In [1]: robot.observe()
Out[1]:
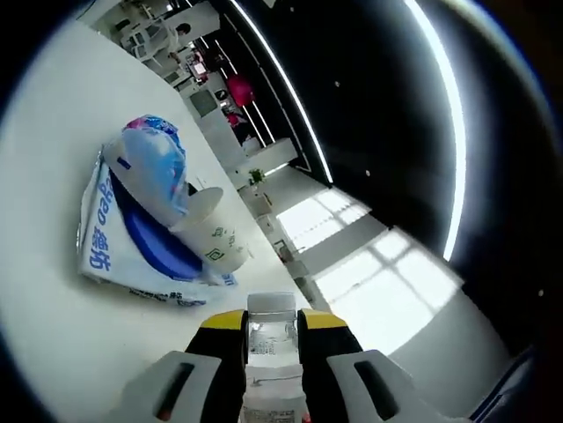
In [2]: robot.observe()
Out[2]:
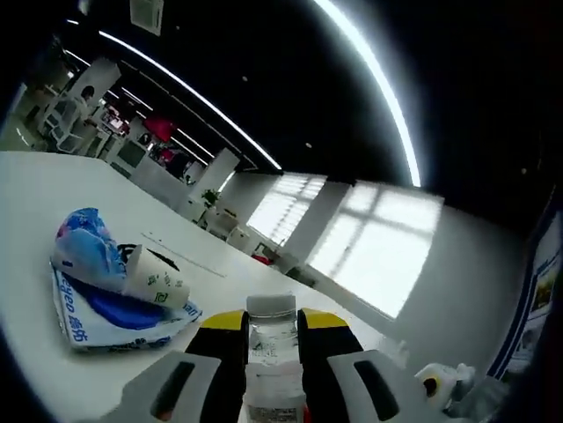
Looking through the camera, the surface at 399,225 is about seven feet away.
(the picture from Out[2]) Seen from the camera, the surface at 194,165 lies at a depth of seventeen feet.
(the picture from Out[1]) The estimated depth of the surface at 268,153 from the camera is eighteen feet.
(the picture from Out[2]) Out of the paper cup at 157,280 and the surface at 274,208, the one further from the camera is the surface at 274,208.
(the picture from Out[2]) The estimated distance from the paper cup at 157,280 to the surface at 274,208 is fourteen feet.
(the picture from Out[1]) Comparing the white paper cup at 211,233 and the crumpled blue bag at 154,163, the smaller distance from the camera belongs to the crumpled blue bag.
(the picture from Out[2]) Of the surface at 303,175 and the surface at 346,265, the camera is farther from the surface at 303,175.
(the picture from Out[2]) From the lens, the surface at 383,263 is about seven feet away.
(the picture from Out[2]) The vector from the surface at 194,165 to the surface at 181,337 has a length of nineteen feet.
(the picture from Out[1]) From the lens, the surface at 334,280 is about nine feet away.
